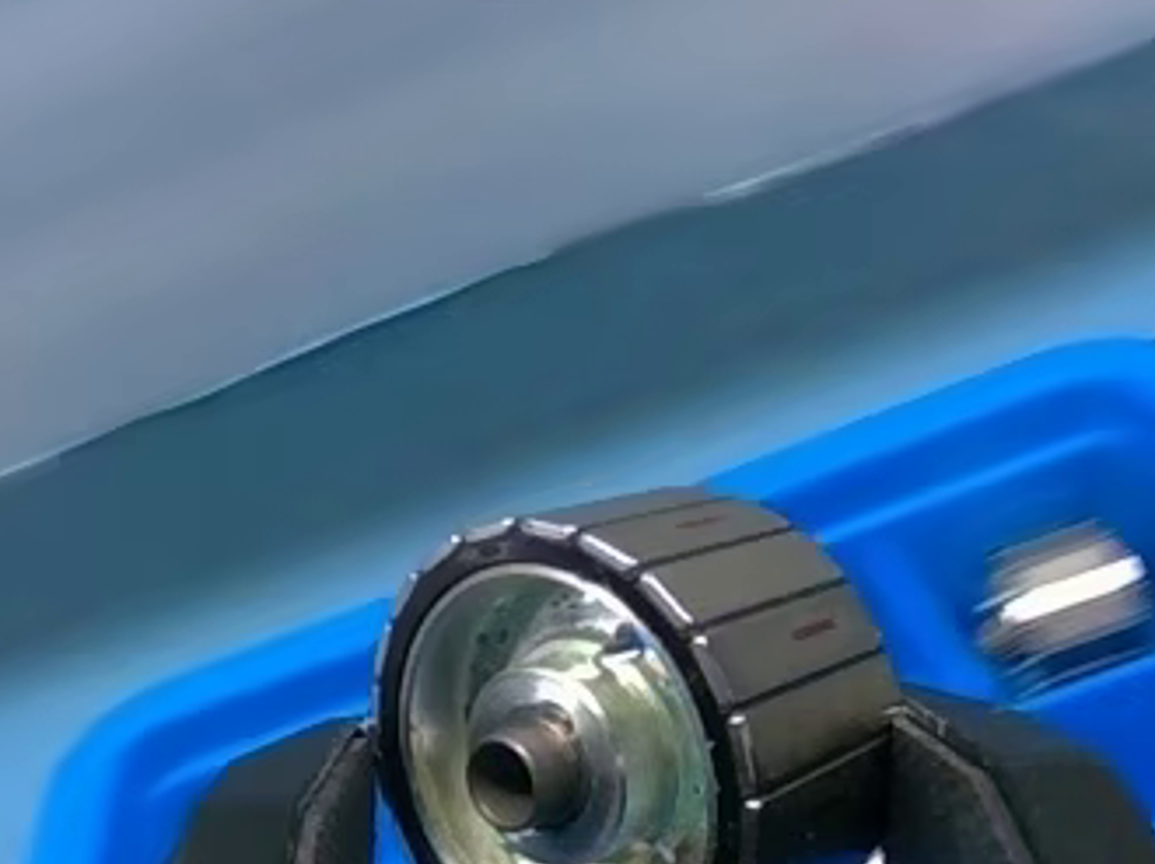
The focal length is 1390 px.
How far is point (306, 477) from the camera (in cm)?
46.2
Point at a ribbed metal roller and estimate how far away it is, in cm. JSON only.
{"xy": [638, 690], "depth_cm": 9.4}
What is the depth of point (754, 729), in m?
0.089
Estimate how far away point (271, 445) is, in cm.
49.0
